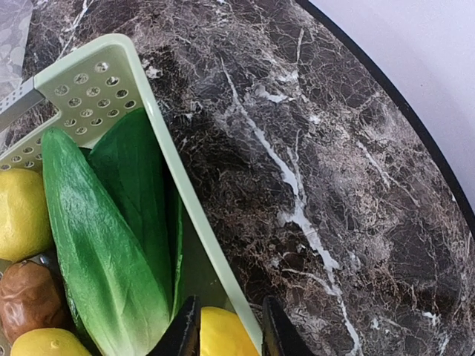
Q: How far left/right must the TCP travel to sit in line with the yellow lemon near (25, 230)? Tell me briefly.
A: Looks like 0.140 meters to the left.
Q: Is the yellow lemon near (25, 230) beyond where the jaws end up after a 0.02 meters advance along their pointing direction? Reply YES or NO.
A: YES.
